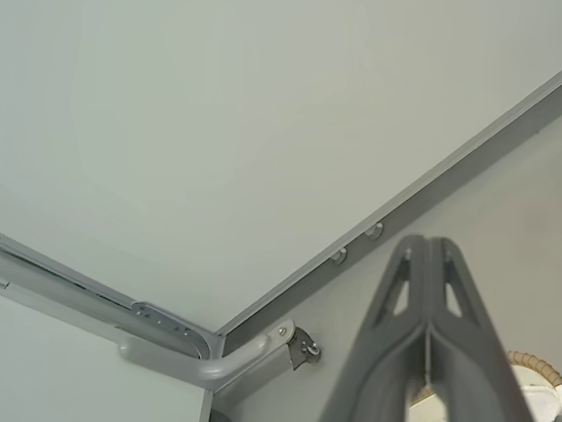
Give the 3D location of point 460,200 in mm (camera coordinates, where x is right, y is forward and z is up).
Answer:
(292, 786, 17)

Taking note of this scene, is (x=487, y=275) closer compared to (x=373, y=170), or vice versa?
(x=487, y=275)

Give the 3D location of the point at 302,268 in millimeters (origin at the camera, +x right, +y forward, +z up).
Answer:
(39, 922, -104)

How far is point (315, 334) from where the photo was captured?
913 millimetres

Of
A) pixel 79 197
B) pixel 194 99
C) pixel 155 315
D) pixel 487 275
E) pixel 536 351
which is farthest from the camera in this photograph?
pixel 155 315

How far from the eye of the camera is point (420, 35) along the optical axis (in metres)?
0.639

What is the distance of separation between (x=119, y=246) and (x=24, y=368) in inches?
8.79

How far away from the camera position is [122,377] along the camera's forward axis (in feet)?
2.799

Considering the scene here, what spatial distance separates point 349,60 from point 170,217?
0.387 m

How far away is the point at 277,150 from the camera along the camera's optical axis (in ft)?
2.532

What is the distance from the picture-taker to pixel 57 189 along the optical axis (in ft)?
2.779

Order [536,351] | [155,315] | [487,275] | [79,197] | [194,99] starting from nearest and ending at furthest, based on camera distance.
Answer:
[536,351]
[487,275]
[194,99]
[79,197]
[155,315]

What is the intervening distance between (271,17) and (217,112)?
157mm

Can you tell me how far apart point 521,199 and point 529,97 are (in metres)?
0.153

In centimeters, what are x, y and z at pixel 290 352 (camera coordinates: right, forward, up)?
(1.8, 84.7, -23.3)

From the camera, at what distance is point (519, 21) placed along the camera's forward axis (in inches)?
23.98

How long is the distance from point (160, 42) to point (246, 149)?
18.1cm

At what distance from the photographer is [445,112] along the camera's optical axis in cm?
70.3

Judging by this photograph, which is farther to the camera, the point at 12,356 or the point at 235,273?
the point at 235,273

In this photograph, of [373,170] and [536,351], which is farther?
[373,170]

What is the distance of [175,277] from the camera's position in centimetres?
95.1

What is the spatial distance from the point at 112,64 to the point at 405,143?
1.334ft

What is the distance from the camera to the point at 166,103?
739mm
